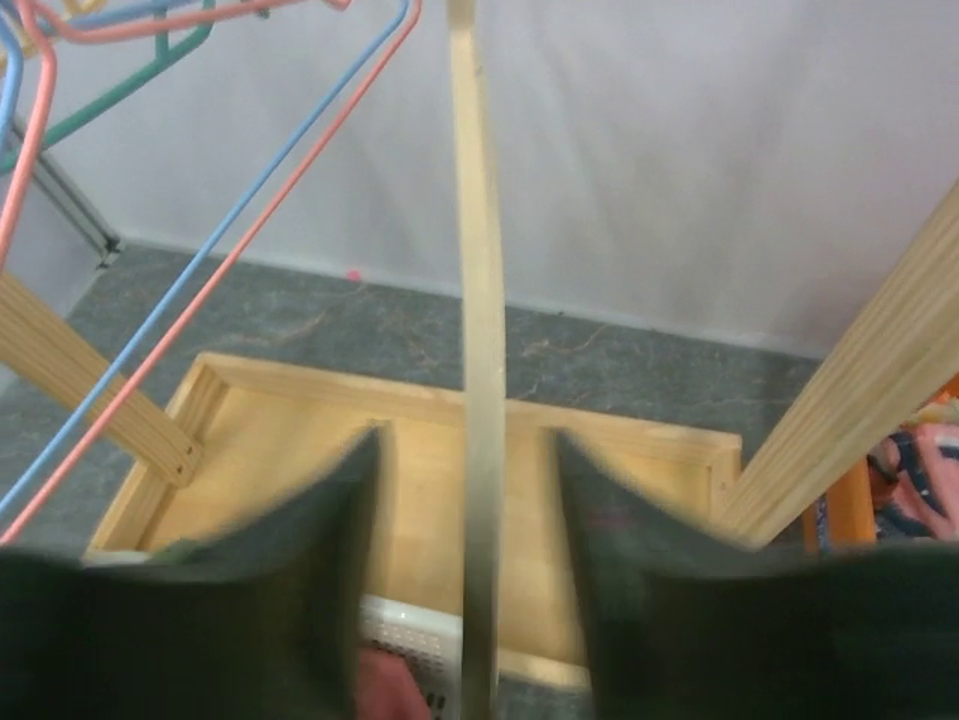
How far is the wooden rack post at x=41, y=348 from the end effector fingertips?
42.0 centimeters

